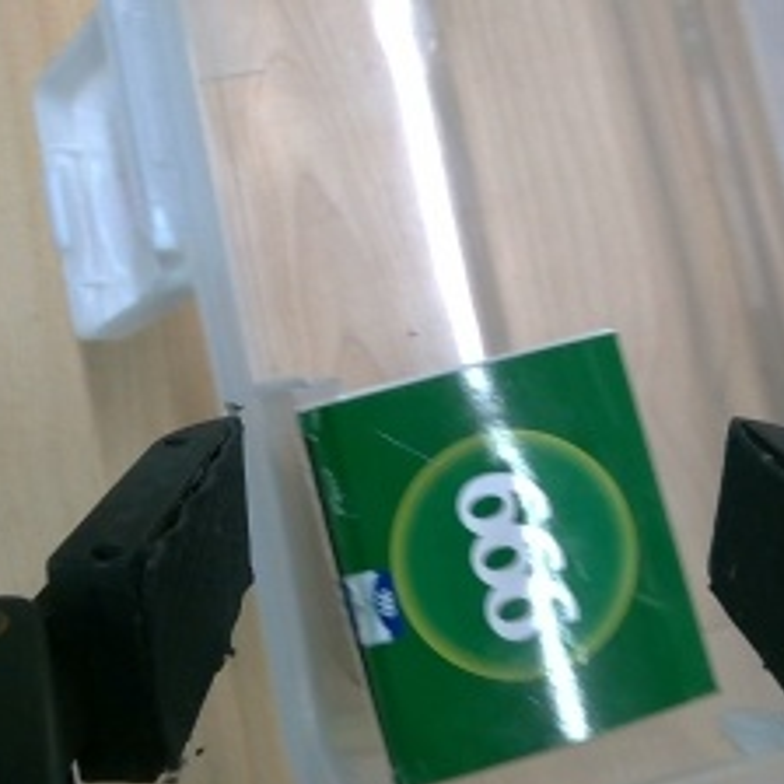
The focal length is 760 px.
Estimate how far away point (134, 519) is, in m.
0.075
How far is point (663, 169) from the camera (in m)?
0.265
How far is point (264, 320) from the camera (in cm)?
24.4
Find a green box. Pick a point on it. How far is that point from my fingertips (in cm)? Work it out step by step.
Where the fingertips would meet: at (475, 464), depth ~ 11.2 cm
Green box: at (516, 596), depth ~ 16.5 cm
Ahead = object depth - fingertip depth = 16.5 - 11.2 = 5.3 cm
Right of the fingertips ~ 1.3 cm
Down from the fingertips ~ 3.2 cm
Distance = sqrt(ahead**2 + right**2 + down**2) = sqrt(5.3**2 + 1.3**2 + 3.2**2) = 6.3 cm
